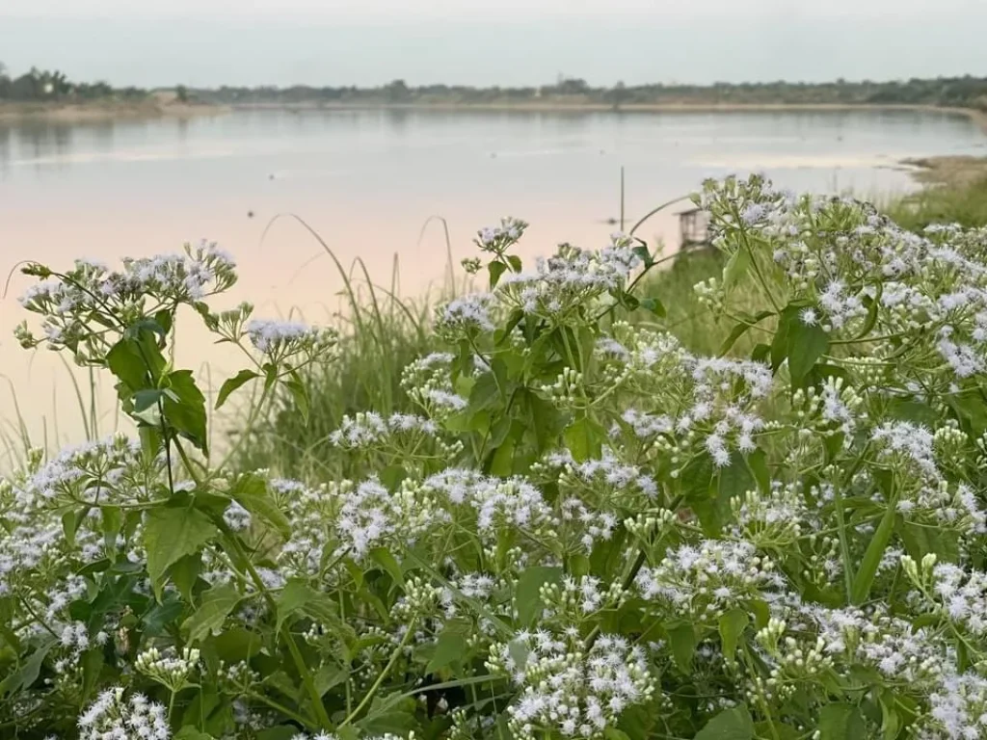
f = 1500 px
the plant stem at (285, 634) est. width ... 0.5 cm.
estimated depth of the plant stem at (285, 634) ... 94.5 cm.
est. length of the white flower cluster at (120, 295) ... 13.5 cm.
